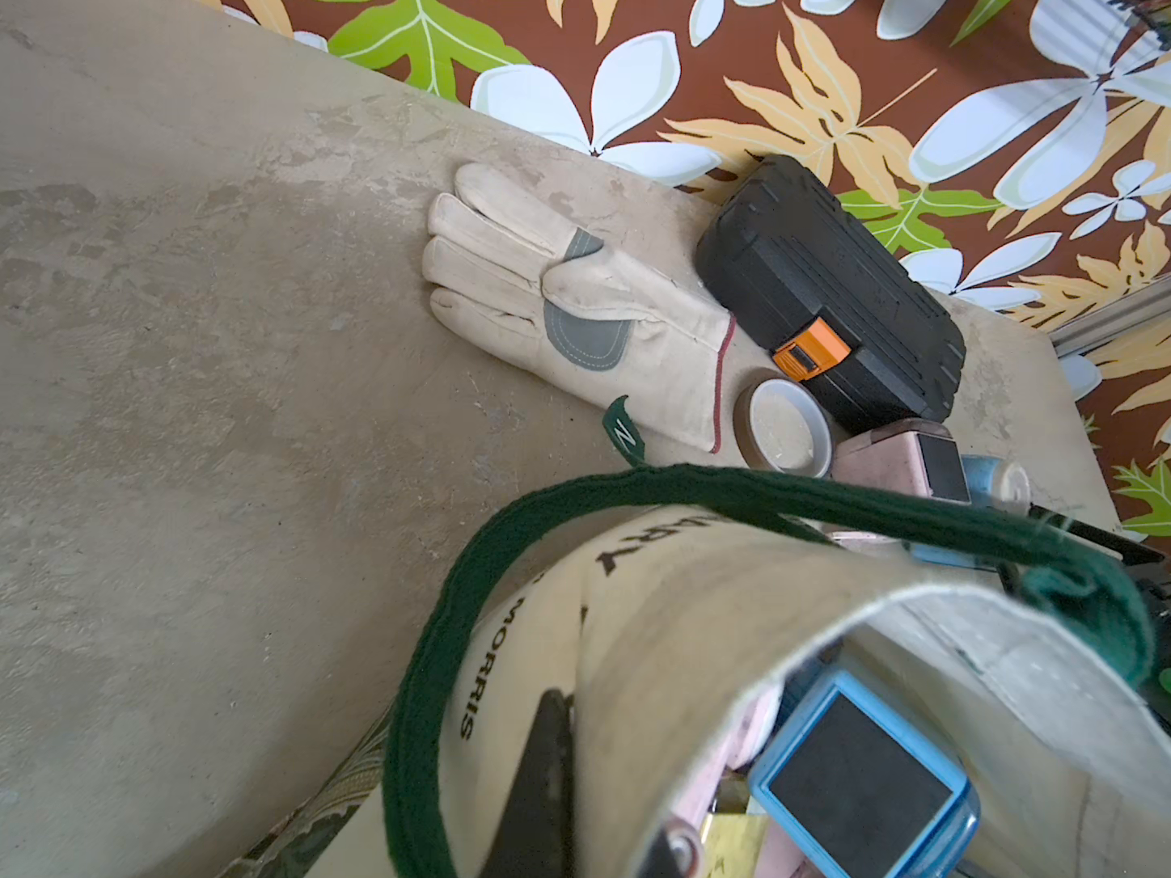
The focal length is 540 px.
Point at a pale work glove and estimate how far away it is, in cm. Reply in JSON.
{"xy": [543, 295], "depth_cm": 38.3}
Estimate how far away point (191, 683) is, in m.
0.241
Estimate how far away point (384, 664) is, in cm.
27.4
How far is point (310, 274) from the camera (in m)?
0.330
